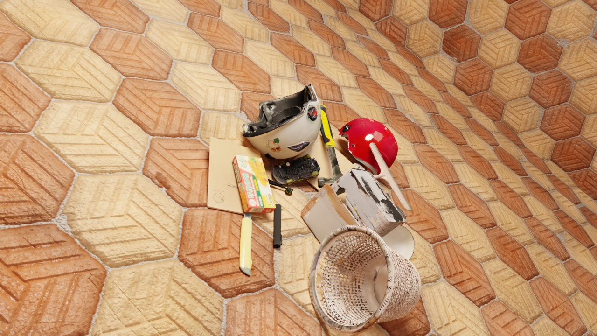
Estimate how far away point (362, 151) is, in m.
1.370
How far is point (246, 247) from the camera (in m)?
0.981
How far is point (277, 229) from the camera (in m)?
1.055
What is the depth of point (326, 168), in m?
1.287
